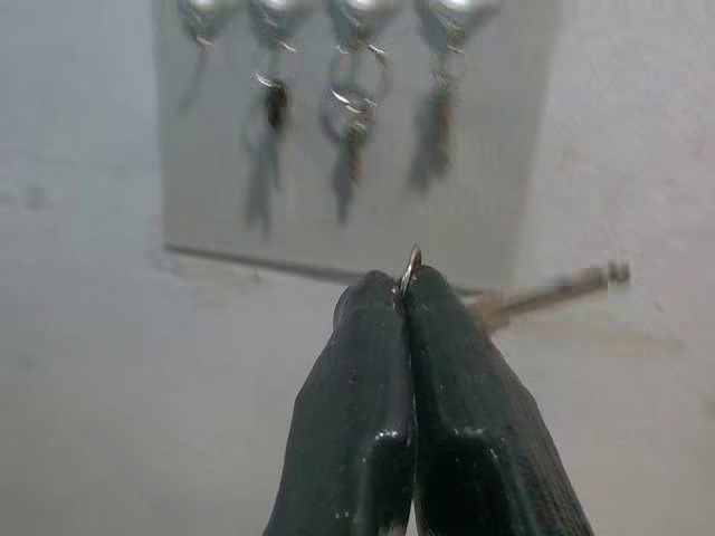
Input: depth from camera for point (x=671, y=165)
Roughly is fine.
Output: 11 inches
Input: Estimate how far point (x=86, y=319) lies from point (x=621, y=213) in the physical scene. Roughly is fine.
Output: 19 inches
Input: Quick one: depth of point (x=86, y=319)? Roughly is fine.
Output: 18 inches
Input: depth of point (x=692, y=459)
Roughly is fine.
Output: 13 inches
